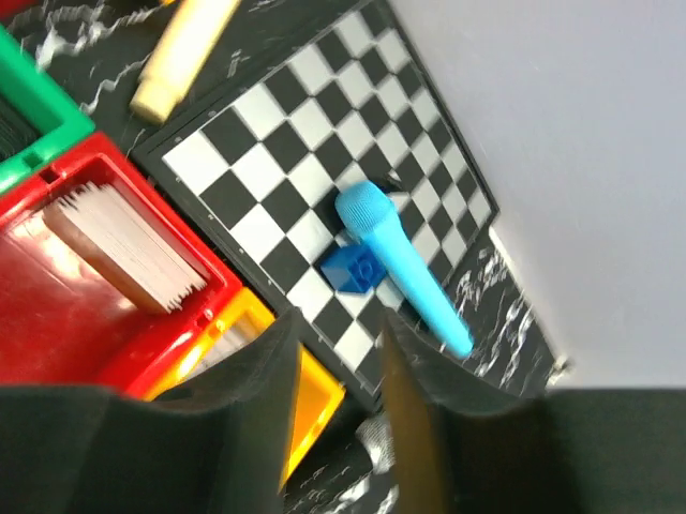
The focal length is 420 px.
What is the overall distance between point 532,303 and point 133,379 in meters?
0.577

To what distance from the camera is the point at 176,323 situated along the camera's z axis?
0.262 m

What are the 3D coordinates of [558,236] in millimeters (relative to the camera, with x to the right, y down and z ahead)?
(272, -32, 528)

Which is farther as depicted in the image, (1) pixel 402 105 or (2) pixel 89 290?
(1) pixel 402 105

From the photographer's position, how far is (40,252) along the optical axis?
10.44 inches

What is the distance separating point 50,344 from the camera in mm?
269

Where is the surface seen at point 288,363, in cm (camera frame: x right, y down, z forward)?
(-1.3, 2.5, 10.3)

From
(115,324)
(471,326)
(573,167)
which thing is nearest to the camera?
(115,324)

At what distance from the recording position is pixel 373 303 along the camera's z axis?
0.416 metres

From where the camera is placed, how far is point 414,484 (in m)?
0.070

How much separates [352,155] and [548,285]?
0.377 metres

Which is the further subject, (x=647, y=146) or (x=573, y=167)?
(x=573, y=167)

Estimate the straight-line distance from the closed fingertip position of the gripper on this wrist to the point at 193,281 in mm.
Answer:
156

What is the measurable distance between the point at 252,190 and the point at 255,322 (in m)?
0.115

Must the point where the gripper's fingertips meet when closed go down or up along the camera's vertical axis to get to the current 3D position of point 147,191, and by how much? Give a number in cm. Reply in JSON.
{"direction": "up", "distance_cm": 5.9}

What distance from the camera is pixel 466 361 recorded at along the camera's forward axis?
1.778ft

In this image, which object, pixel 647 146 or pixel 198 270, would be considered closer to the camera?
pixel 198 270

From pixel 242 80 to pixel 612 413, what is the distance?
0.355m

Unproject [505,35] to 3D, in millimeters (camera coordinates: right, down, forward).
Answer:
(153, -213, 393)

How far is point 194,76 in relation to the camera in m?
0.310

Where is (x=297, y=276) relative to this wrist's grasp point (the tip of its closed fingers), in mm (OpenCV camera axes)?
(-38, -6, 213)

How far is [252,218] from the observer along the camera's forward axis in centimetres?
33.7

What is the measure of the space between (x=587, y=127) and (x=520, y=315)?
30.2 cm

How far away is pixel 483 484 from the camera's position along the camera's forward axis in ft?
0.151

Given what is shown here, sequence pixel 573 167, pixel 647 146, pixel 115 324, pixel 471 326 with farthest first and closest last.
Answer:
1. pixel 471 326
2. pixel 573 167
3. pixel 647 146
4. pixel 115 324

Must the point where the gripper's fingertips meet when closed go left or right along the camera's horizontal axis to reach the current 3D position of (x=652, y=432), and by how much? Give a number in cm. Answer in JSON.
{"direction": "right", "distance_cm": 2.5}

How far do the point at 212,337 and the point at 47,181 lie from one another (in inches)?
4.75
